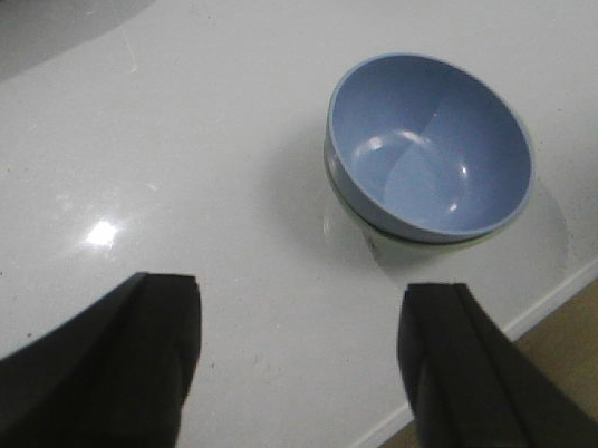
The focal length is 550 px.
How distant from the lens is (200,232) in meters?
0.391

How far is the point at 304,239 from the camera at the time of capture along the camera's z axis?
0.386 m

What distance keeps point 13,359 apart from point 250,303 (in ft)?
0.951

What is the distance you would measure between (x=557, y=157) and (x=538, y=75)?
0.076m

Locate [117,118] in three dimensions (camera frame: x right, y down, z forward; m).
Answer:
(-0.144, -0.084, 0.434)

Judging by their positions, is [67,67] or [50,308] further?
[67,67]

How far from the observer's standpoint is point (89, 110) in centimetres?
43.8

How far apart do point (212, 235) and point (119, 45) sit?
7.92 inches

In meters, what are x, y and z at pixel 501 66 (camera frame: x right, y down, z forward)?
(0.165, -0.128, 0.438)

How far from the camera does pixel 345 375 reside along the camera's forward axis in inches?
13.74

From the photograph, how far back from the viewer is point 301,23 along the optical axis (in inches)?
18.35

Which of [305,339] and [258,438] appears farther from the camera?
[305,339]

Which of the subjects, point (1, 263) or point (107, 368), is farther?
point (1, 263)

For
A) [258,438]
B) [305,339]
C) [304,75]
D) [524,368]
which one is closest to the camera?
[524,368]

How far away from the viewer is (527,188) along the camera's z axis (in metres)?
0.327

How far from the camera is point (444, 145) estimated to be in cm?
38.9

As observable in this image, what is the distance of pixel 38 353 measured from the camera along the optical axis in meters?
0.083

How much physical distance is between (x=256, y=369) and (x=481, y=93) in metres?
0.234

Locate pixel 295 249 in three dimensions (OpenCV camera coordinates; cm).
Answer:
(-0.3, 1.7, 38.3)

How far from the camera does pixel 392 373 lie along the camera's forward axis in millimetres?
348

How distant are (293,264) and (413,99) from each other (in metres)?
0.143

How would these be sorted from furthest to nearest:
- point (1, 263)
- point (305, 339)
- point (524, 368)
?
point (1, 263), point (305, 339), point (524, 368)
